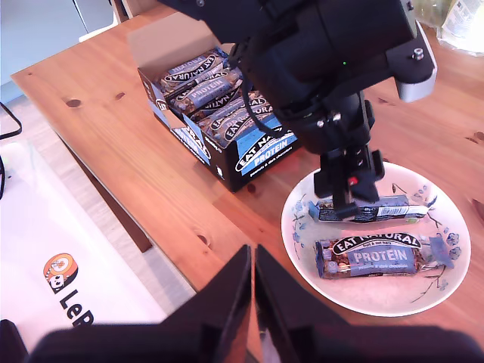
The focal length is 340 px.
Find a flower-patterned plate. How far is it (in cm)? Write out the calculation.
Location: (380, 295)
Endpoints: (287, 252), (467, 230)
Apparent span = √((467 - 287)² + (252 - 230)²) = 181 px
Real span ≈ 18.9 cm
Depth = focal length × real span / apparent span = 340 × 18.9 / 181 = 35.5 cm
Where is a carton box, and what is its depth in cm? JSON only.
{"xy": [172, 41], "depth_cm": 54.1}
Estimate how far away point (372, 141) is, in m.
0.504
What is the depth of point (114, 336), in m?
0.055
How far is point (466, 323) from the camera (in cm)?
33.8
